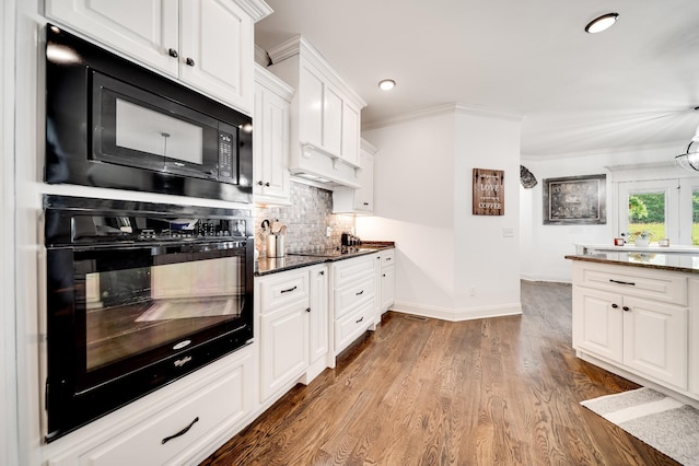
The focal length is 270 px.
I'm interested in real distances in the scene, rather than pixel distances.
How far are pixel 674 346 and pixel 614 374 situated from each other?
55 cm

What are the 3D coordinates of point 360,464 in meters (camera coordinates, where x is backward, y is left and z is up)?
(-1.34, -0.05, -1.14)

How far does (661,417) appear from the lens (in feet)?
5.43

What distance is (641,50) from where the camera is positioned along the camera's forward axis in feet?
7.83

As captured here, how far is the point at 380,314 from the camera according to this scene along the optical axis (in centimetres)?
328

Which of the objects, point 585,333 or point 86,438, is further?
point 585,333

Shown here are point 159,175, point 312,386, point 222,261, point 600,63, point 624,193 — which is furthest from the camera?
point 624,193

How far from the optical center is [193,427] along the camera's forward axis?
1228 mm

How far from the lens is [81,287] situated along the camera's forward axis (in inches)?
34.1

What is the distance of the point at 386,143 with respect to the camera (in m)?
3.86

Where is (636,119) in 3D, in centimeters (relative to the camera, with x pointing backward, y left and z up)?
(-394, -416, 164)

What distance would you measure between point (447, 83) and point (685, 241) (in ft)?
18.5

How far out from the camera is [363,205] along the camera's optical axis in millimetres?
3603

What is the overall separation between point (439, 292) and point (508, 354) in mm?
1124

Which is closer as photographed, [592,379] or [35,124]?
[35,124]

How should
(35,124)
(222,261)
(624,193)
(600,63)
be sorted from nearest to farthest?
(35,124) < (222,261) < (600,63) < (624,193)

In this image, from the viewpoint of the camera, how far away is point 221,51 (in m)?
1.37

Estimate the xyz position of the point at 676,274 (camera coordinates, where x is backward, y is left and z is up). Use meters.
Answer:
(-1.78, -2.14, -0.27)

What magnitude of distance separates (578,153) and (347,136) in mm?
5511

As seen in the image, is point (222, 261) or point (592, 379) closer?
point (222, 261)

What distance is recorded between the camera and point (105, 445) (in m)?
0.94

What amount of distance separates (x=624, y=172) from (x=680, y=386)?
5309 mm

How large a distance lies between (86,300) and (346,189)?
8.89 feet
